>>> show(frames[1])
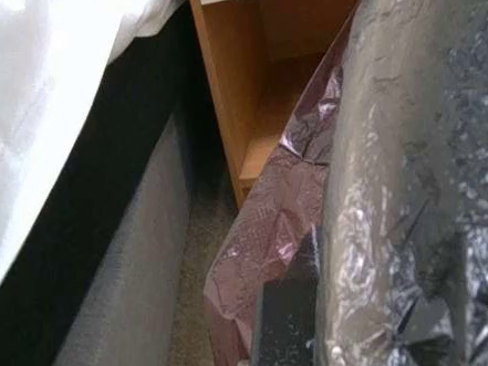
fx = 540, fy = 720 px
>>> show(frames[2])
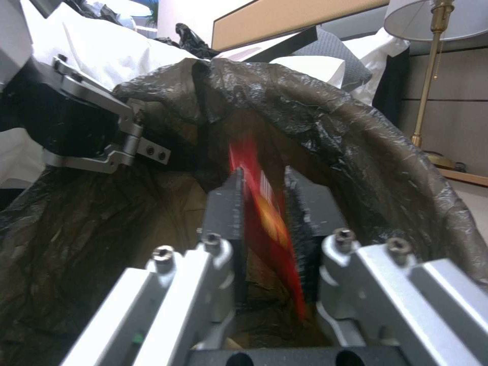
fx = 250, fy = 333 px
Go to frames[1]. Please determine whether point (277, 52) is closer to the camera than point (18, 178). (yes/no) No.
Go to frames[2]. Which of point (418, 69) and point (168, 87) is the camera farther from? point (418, 69)
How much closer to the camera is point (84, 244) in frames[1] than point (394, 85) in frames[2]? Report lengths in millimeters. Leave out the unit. 393
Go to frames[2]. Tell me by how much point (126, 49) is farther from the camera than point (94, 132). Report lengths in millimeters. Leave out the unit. 229
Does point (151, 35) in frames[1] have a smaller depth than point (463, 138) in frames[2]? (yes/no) Yes.
